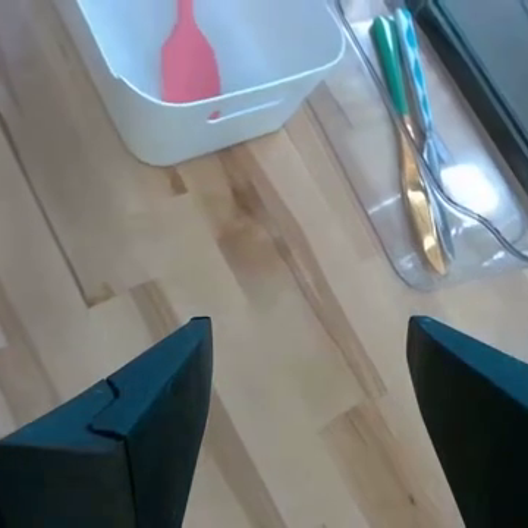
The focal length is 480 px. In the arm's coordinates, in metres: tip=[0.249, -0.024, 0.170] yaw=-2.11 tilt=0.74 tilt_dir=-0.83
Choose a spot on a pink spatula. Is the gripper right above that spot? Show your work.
Pink spatula: at (188, 59)
Where the gripper would land: (213, 395)
Gap right in the picture ~ -0.031 m
Gap up in the picture ~ 0.215 m
Picture right, in the arm's axes = (cos(yaw), sin(yaw)) = (cos(-2.11), sin(-2.11)) = (-0.513, -0.858)
Picture up, in the arm's axes = (-sin(yaw), cos(yaw)) = (0.858, -0.513)
Move = gap right * picture right + gap up * picture up = -0.031 * (-0.513, -0.858) + 0.215 * (0.858, -0.513) = (0.200, -0.084) m
Target = tip + move = (0.249, -0.024) + (0.200, -0.084) = (0.449, -0.108) m
Distance to move = sqrt(0.200**2 + (-0.084)**2) = 0.217 m
Lined up (within 0.02 m)? 0.217 >= 0.02, so no
